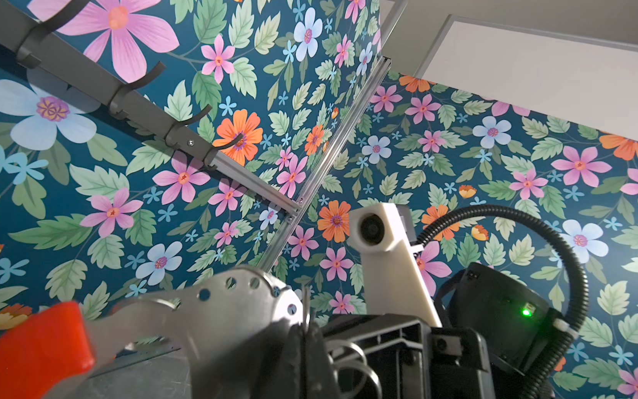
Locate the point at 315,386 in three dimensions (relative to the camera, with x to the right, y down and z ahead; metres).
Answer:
(-0.001, 0.046, 0.069)

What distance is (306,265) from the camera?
0.780 m

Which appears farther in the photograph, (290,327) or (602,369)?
(602,369)

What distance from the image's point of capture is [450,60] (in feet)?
2.783

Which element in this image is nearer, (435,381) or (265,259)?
(435,381)

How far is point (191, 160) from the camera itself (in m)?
0.434

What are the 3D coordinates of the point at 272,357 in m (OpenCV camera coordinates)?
(-0.018, 0.054, 0.096)

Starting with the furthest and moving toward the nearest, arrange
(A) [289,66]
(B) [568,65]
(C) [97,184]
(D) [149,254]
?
(B) [568,65] → (A) [289,66] → (D) [149,254] → (C) [97,184]

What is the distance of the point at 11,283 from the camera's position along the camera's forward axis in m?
0.298

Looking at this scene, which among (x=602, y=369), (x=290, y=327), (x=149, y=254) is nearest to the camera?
(x=290, y=327)

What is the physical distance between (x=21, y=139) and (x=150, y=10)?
19.2 cm

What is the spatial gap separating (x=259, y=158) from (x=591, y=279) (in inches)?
29.97

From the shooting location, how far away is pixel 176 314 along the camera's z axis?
0.091 meters

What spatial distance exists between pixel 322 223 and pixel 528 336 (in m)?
0.620

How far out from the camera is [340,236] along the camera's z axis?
77.3 centimetres

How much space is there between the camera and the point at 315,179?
81.4cm

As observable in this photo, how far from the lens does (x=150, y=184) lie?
39.3 cm

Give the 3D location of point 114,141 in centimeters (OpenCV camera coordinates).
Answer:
(-27.0, -7.2, 32.4)

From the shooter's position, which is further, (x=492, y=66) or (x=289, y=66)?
(x=492, y=66)

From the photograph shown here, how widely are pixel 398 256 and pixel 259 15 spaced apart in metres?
0.418

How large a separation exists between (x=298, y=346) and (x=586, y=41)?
1.079 meters

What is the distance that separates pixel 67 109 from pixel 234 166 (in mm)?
238

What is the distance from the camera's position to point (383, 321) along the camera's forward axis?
0.493ft
